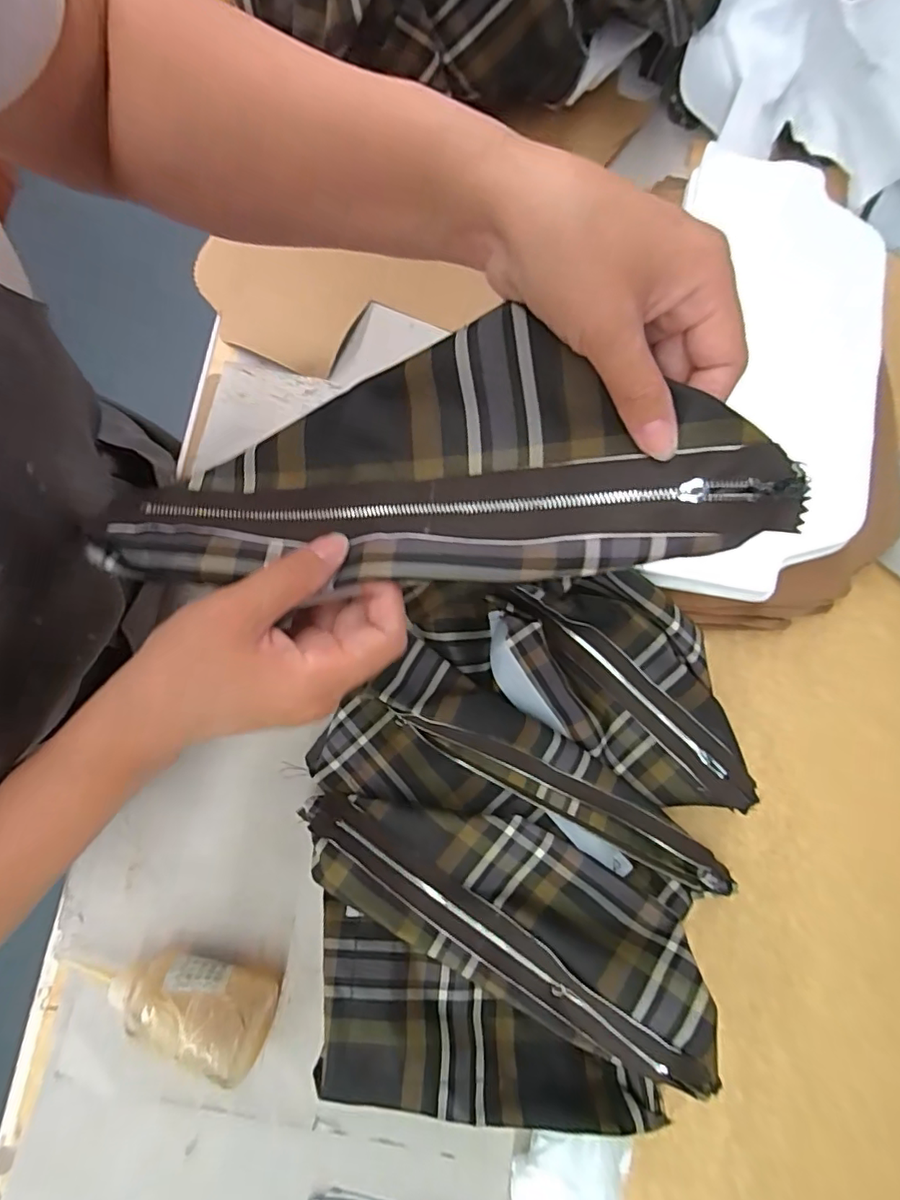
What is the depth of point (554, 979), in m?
0.367
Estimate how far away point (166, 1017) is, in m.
0.391
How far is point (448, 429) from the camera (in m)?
0.233
